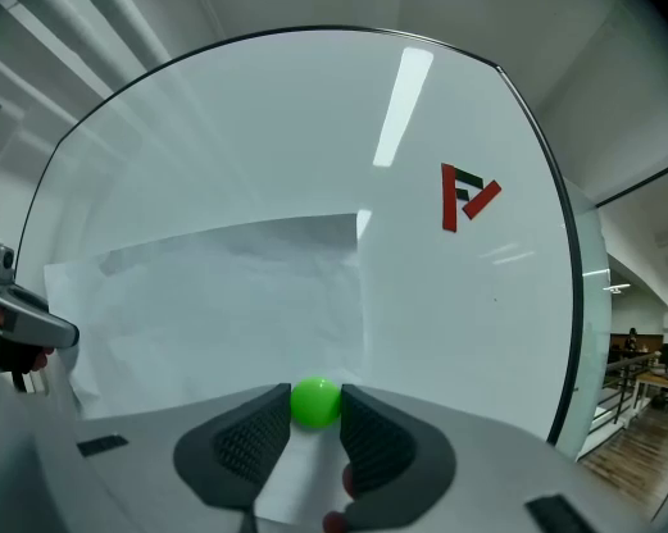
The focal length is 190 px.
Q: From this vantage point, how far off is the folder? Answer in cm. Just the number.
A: Not visible
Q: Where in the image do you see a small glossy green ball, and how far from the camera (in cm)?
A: (314, 401), 10.1 centimetres
